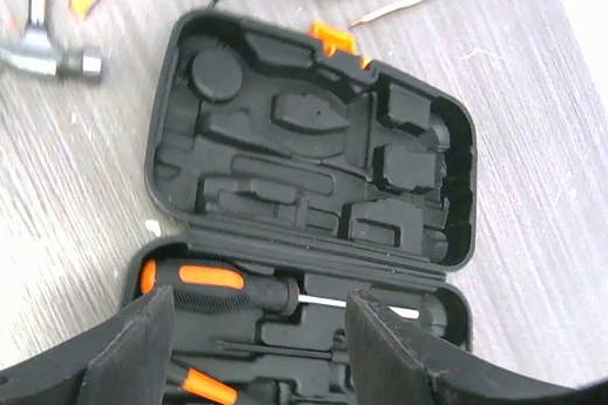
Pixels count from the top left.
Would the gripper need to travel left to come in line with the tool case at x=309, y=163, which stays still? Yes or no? no
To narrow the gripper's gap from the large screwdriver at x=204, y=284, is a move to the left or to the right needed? left
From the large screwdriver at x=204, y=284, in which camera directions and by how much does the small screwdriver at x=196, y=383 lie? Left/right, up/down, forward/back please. 0.1 inches to the left; 2.1 inches down; 0.4 inches back
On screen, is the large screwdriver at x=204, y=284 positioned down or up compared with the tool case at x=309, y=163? down
